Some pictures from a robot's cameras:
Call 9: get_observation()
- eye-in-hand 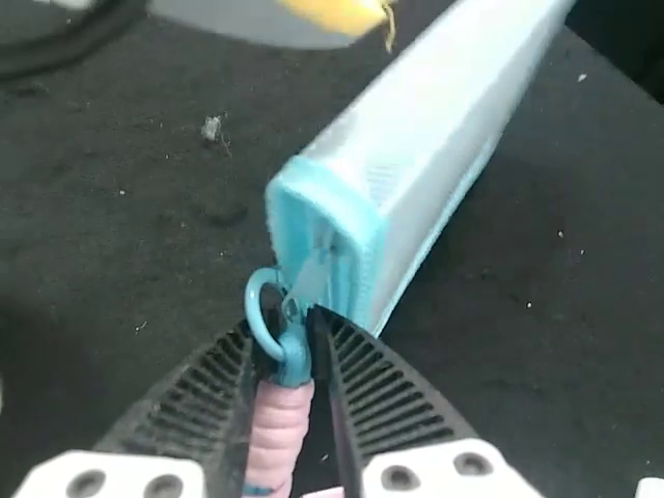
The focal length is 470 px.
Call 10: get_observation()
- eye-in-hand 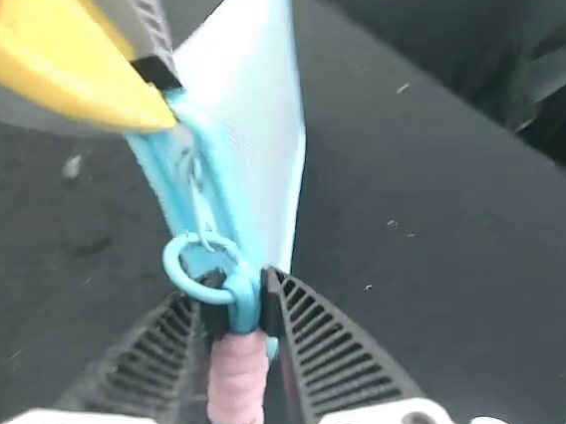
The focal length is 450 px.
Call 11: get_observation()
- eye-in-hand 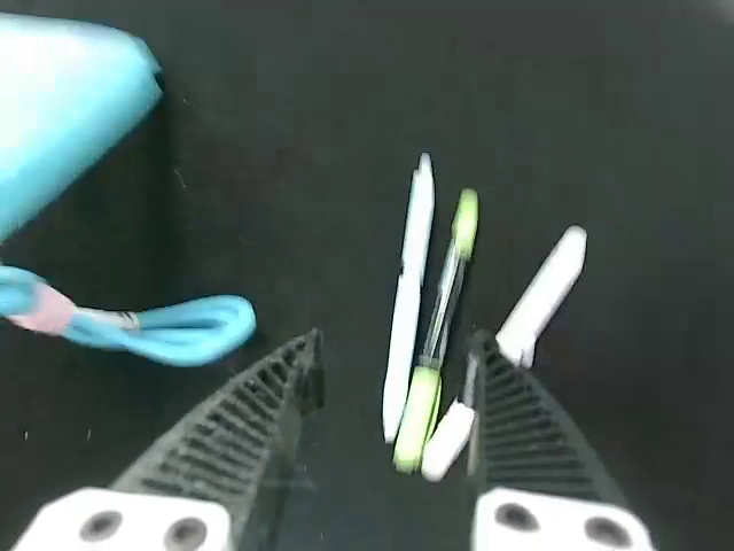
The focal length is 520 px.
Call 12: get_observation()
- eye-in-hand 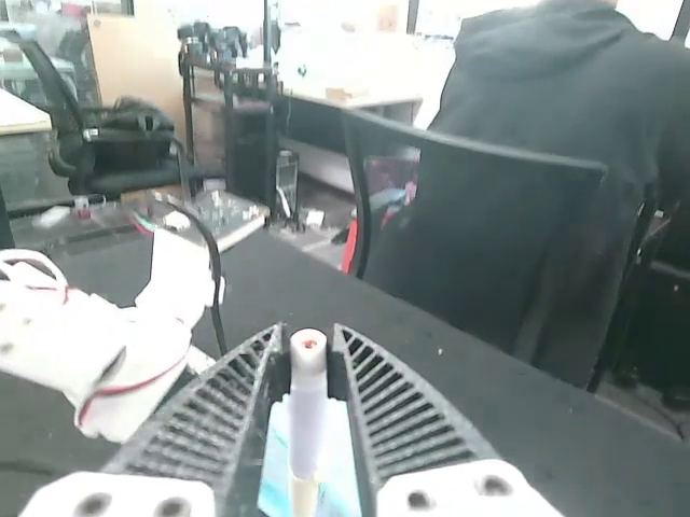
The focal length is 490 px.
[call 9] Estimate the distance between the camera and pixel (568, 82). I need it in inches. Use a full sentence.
Pixel (568, 82) sits 13.8 inches from the camera.
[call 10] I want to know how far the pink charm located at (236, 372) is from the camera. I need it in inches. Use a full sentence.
The pink charm located at (236, 372) appears at a camera distance of 5.0 inches.
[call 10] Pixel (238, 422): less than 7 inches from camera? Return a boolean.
True
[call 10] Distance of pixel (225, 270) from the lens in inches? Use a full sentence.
The distance from the camera to pixel (225, 270) is 4.9 inches.
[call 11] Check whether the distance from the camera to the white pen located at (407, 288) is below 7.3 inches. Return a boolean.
False
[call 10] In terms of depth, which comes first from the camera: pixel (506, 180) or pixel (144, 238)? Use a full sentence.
Between pixel (506, 180) and pixel (144, 238), the lens is nearest to pixel (144, 238).
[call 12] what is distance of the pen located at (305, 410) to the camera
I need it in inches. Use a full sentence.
Along the camera's viewing axis, the pen located at (305, 410) is 5.3 inches out.
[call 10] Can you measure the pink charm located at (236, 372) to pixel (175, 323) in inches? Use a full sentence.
The estimated distance from pixel (175, 323) to the pink charm located at (236, 372) is 1.3 inches.
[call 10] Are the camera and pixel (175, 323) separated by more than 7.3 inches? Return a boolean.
False
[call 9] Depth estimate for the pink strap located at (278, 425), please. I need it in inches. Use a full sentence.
The z-distance from the camera to the pink strap located at (278, 425) is 5.1 inches.
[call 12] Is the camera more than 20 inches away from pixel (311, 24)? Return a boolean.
True
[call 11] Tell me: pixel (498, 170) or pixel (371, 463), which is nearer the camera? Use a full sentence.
Between pixel (498, 170) and pixel (371, 463), the one closer to the camera is pixel (371, 463).
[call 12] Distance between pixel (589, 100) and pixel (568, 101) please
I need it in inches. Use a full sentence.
Between pixel (589, 100) and pixel (568, 101), the distance is 1.0 inches.
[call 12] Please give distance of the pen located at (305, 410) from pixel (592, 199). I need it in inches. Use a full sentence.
A straight line from the pen located at (305, 410) to pixel (592, 199) would be 24.7 inches long.
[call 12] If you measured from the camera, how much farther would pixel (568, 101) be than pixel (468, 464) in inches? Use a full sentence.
Subtracting the depth of pixel (468, 464) from that of pixel (568, 101) gives 23.0 inches.
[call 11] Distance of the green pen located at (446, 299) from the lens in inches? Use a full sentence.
The estimated depth of the green pen located at (446, 299) from the camera is 9.9 inches.
